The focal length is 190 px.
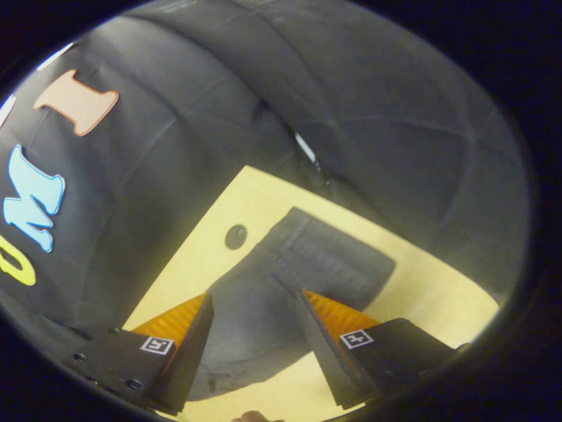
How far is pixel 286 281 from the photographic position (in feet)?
0.753

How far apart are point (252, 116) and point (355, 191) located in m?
0.456

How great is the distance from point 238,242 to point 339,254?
19.7 cm

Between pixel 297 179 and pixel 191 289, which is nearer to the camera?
pixel 191 289

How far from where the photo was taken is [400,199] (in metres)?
0.498

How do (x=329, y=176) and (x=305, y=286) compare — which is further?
(x=329, y=176)

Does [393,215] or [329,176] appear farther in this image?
[329,176]

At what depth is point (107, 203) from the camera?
1.153 feet

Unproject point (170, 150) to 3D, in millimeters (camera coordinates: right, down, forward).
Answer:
(-290, -191, 417)

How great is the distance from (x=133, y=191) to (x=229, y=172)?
304 mm

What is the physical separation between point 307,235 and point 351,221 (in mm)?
67

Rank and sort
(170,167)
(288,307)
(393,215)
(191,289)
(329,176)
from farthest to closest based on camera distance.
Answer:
1. (329,176)
2. (393,215)
3. (170,167)
4. (191,289)
5. (288,307)

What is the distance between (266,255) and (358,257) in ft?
0.423

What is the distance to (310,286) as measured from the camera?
0.686ft

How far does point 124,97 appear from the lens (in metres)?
0.259

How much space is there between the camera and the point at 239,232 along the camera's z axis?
0.354 meters

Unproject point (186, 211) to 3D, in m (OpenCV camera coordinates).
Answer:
(-0.289, 0.000, 0.523)

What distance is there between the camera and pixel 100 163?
29.9 centimetres

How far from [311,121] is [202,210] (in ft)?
1.447

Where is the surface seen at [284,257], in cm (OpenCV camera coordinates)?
(0.6, 7.2, 24.9)

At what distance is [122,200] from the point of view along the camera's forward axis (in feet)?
1.246

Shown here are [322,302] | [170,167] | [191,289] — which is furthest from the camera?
[170,167]

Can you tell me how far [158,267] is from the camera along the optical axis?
0.536 m
